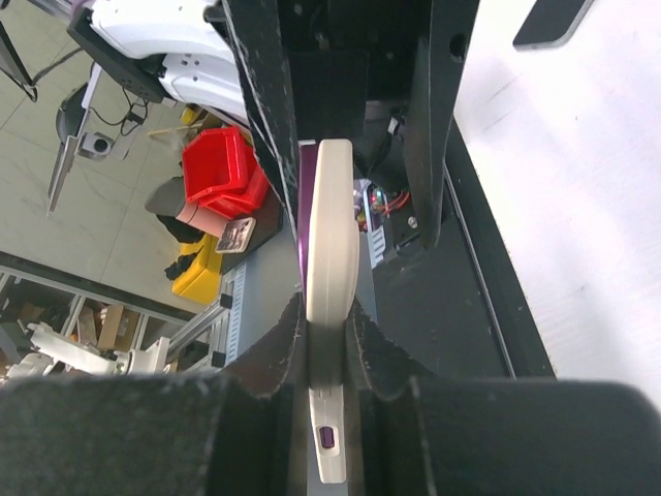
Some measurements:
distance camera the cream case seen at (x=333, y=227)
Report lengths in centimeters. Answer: 9.8 centimeters
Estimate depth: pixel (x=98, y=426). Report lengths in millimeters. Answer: 31 millimeters
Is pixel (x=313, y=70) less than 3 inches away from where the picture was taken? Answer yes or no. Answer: no
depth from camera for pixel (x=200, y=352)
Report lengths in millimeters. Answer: 854 millimeters
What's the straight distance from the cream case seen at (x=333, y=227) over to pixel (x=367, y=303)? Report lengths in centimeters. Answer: 40.6 centimeters
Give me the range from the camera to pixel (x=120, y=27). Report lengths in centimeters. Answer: 36.5 centimeters
